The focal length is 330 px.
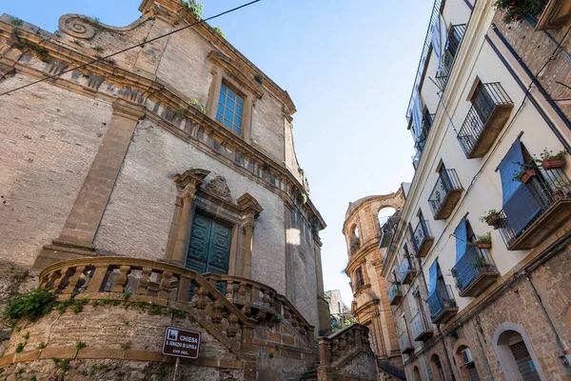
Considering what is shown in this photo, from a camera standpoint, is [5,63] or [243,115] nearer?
[5,63]

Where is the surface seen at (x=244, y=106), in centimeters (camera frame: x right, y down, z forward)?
(-194, -395, 1529)

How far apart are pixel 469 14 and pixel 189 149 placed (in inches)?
361

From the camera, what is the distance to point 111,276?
7309 mm

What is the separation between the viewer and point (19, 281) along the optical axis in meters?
6.26

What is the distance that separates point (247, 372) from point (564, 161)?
6555 mm

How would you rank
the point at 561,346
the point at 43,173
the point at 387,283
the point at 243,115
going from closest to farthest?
the point at 561,346, the point at 43,173, the point at 243,115, the point at 387,283

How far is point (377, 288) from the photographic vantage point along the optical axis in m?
23.0

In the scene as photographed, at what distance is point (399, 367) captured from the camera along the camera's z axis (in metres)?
20.1

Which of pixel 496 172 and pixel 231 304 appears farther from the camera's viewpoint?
pixel 496 172

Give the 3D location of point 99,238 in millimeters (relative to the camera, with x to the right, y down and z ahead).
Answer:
(-4371, 1129, 7668)

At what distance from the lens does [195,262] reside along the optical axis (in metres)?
9.48

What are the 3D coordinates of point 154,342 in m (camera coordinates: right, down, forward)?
(-1.93, 2.24, 4.81)

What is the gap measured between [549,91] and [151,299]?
26.1ft

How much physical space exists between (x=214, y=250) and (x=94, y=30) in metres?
8.66

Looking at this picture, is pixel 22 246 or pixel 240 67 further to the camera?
pixel 240 67

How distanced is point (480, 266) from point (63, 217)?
10.2 m

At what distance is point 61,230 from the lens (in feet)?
24.0

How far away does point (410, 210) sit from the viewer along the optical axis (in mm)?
15273

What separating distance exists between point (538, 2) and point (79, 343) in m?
9.33

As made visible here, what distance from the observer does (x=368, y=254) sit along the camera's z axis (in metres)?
24.4

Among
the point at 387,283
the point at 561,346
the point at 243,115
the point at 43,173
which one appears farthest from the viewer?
the point at 387,283

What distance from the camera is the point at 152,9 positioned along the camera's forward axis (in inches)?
538
